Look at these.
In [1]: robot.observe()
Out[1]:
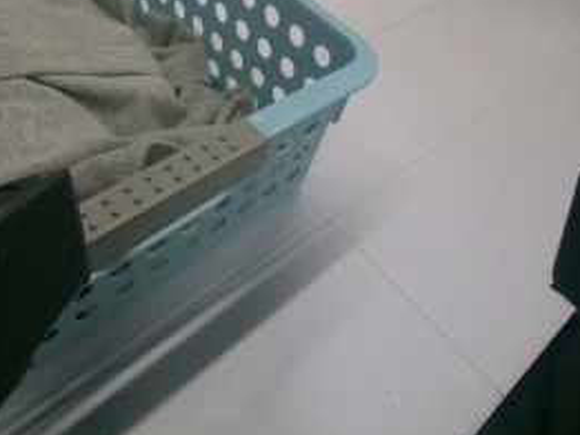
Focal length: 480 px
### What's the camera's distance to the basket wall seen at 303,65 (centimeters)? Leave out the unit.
20.2

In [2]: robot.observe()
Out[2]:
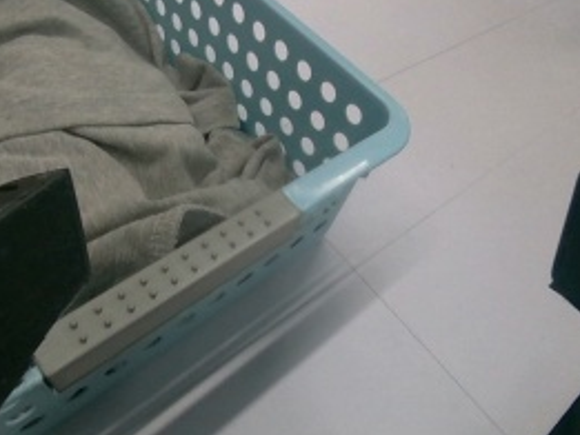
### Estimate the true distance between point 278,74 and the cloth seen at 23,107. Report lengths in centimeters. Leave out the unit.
10.4

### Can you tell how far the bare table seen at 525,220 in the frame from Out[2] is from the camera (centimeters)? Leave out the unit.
27.3

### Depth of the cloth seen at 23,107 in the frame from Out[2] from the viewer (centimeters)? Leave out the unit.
18.5

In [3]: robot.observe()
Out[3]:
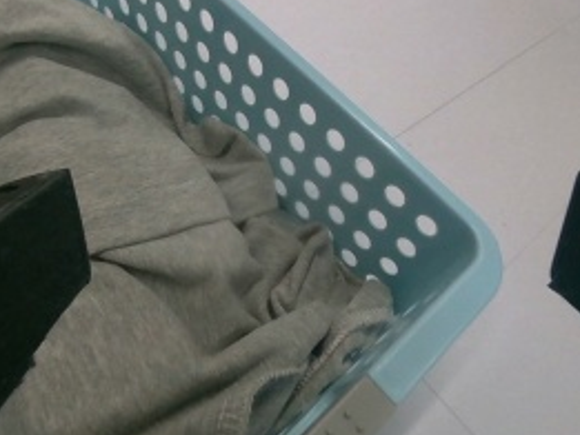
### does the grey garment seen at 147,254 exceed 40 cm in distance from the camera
no

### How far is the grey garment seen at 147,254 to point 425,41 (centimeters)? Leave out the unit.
25.3

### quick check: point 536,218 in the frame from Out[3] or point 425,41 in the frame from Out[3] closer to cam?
point 536,218 in the frame from Out[3]

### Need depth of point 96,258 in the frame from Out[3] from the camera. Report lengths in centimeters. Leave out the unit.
15.8

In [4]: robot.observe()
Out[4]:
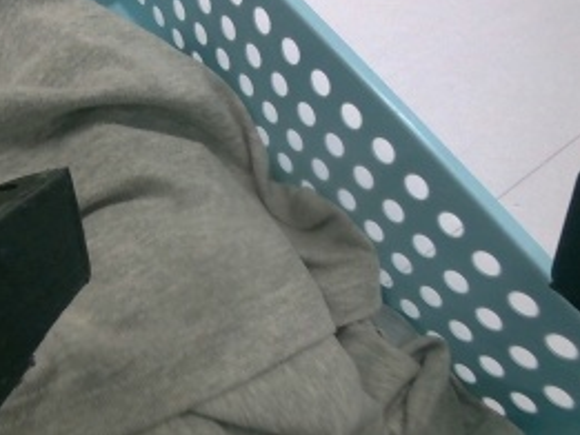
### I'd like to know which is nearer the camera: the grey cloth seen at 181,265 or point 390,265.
grey cloth seen at 181,265

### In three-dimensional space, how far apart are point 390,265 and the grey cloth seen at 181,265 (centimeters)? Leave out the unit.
7.5

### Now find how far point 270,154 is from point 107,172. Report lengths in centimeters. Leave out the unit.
7.2

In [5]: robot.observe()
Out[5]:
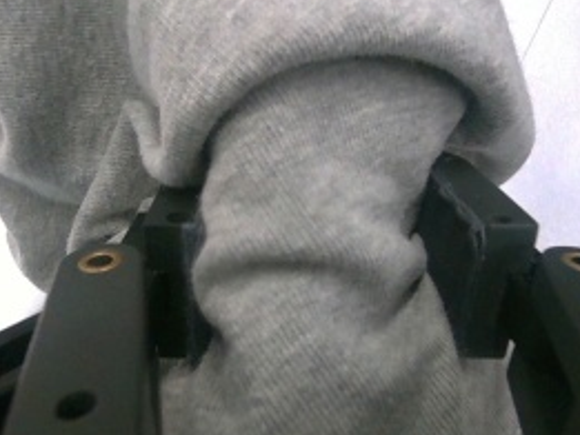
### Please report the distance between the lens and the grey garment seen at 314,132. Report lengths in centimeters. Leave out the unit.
8.0

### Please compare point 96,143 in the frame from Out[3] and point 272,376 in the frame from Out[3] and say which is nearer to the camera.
point 272,376 in the frame from Out[3]

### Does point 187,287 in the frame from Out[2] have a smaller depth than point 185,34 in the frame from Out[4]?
yes

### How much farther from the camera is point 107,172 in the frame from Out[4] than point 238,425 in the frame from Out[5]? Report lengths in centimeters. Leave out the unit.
7.0

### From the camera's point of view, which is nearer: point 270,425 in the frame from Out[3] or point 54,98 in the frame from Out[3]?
point 270,425 in the frame from Out[3]

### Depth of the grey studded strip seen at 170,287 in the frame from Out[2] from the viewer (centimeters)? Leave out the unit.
12.1

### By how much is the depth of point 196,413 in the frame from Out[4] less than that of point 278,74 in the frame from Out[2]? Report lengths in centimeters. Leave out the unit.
9.0

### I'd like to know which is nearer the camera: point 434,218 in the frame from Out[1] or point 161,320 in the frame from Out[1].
point 161,320 in the frame from Out[1]

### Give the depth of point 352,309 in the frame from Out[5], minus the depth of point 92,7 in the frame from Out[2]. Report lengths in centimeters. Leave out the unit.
-17.1

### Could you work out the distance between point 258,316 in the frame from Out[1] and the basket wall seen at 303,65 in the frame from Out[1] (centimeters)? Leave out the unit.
10.6

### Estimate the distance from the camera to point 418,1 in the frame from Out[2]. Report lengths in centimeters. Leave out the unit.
38.7

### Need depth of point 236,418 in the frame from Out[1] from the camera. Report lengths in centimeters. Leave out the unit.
17.6

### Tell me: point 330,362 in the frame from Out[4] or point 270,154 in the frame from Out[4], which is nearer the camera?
point 330,362 in the frame from Out[4]

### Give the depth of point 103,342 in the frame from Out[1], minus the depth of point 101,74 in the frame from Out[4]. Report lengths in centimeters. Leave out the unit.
3.3

